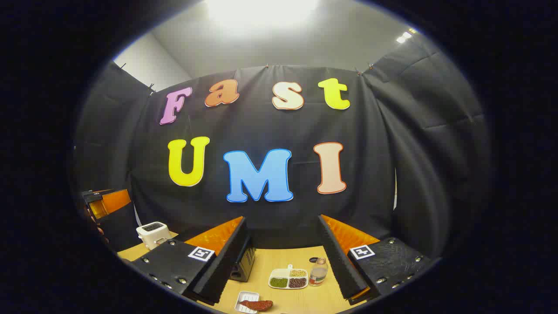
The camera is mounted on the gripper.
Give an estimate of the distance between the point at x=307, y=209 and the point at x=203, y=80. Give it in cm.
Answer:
118.1 cm
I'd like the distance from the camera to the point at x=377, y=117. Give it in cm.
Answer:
71.1 cm
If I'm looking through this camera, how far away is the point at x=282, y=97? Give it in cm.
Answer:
76.2 cm
